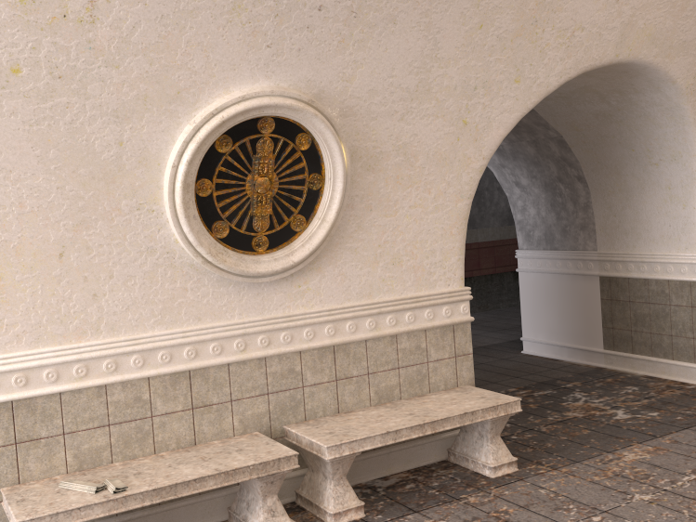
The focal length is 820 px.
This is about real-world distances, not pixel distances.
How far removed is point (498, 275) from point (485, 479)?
11.5 m

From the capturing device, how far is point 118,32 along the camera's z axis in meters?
4.31

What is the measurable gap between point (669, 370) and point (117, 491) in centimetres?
556

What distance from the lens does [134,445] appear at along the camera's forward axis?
4967mm

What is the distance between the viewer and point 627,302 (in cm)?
825

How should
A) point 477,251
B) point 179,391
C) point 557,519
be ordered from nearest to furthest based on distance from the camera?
point 557,519 → point 179,391 → point 477,251

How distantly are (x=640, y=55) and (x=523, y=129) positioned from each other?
241cm

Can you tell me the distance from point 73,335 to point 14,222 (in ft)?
2.38

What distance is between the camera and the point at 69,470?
4794 millimetres

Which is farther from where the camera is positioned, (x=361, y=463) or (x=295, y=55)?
(x=361, y=463)

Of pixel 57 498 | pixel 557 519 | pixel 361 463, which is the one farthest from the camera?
pixel 361 463

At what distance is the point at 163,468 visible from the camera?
4726 mm

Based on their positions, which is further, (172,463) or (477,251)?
(477,251)

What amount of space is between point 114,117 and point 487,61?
2499 mm

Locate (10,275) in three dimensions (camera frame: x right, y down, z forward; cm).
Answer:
(-183, 8, 458)

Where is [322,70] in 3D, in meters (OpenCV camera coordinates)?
(-0.15, -1.16, 5.00)

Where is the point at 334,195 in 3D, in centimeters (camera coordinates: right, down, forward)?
(-8, -43, 536)

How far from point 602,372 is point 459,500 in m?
3.71

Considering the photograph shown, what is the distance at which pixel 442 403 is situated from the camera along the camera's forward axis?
565cm

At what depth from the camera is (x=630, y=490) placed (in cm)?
512

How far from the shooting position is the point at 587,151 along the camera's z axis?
26.9ft

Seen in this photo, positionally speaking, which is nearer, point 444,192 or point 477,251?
point 444,192

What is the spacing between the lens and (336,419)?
5471 millimetres
